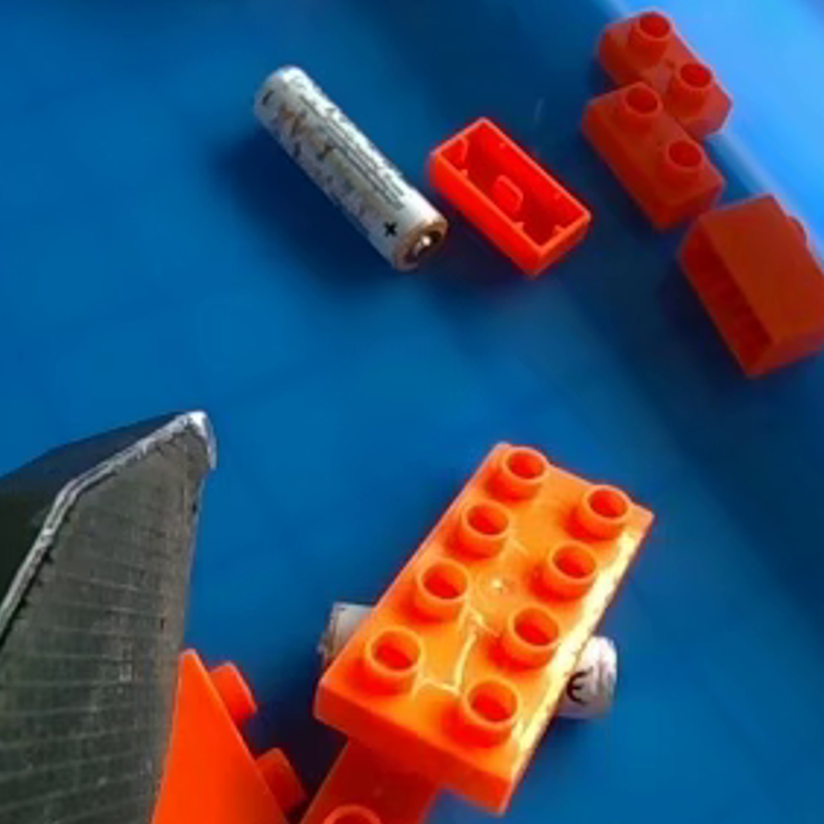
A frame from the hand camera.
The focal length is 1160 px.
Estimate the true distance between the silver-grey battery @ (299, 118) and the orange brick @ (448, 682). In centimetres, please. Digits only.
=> 10.9
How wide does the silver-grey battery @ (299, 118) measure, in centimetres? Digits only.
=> 1.3
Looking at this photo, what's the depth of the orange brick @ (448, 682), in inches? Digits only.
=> 6.2
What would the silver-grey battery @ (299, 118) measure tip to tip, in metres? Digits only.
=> 0.044
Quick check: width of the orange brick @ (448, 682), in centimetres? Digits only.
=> 2.7
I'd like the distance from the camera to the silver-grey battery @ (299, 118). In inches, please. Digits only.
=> 8.3
